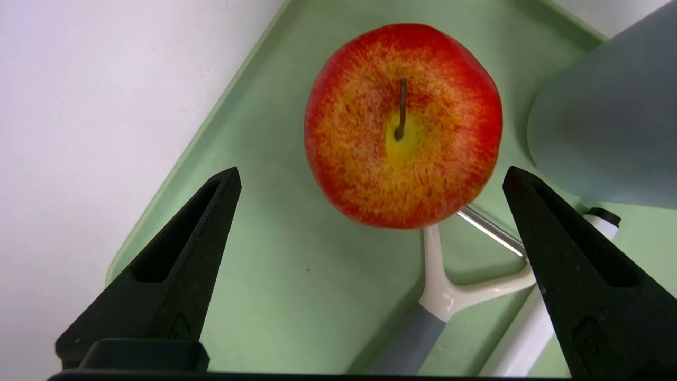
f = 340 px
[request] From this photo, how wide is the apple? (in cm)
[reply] 7.1
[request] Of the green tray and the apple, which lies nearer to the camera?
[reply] apple
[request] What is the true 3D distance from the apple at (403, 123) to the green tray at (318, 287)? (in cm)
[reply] 11.0
